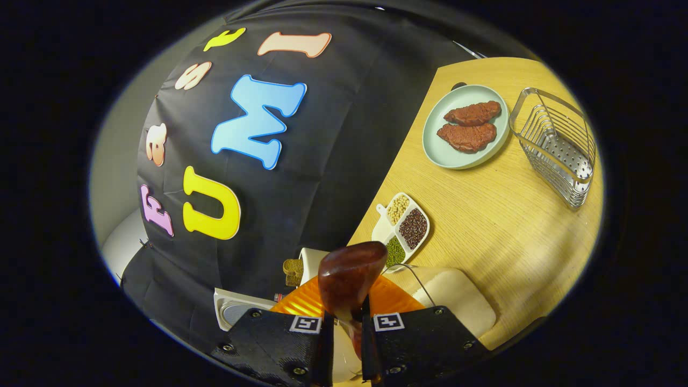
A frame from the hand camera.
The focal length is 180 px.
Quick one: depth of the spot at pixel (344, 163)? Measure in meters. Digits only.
0.552
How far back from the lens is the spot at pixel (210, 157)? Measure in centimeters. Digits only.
48.9
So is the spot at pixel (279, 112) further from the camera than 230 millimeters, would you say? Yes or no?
Yes.
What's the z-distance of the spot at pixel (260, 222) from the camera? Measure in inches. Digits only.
23.6
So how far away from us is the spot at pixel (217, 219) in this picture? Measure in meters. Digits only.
0.564
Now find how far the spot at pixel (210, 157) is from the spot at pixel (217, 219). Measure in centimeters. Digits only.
28.7
